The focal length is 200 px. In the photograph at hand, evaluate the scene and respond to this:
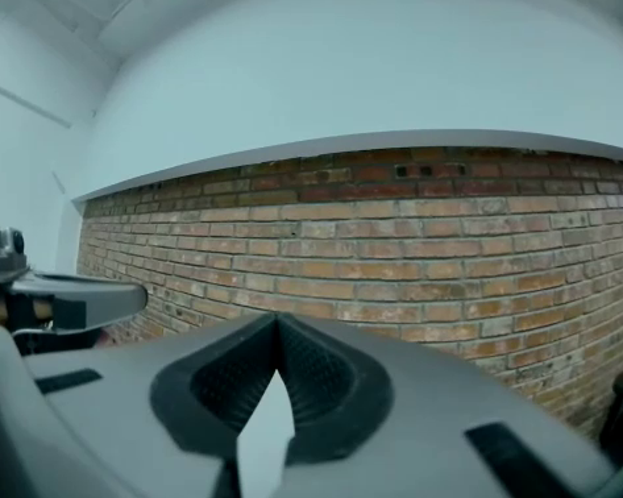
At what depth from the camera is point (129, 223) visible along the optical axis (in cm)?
86.0

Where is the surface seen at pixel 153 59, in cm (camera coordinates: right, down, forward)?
(-117.4, -142.7, 78.3)

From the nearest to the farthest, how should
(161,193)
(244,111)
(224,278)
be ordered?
1. (244,111)
2. (224,278)
3. (161,193)

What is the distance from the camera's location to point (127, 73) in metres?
0.90

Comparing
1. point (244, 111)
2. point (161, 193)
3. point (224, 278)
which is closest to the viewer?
point (244, 111)

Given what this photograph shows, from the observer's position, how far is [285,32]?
1.763 feet

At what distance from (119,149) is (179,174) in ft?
2.10

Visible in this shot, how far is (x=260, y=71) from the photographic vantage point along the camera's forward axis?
55.1 centimetres

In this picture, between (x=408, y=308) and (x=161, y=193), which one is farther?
(x=161, y=193)

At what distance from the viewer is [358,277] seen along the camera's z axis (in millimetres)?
592

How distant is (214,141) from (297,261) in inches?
20.12

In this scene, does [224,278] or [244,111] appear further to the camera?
[224,278]

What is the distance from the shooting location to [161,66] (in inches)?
28.90

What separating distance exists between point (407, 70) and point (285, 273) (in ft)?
2.47

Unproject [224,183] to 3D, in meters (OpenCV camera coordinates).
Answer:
(-0.348, -0.258, 0.716)

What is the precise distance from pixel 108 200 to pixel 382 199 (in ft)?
5.66

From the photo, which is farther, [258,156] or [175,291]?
[175,291]

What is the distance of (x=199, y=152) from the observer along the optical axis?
1.927ft

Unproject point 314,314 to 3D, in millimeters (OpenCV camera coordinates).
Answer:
(11, 198, 611)

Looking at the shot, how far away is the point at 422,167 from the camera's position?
1.854 feet

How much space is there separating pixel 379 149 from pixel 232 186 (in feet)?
1.83

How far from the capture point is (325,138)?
19.74 inches

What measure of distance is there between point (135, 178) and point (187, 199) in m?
0.33
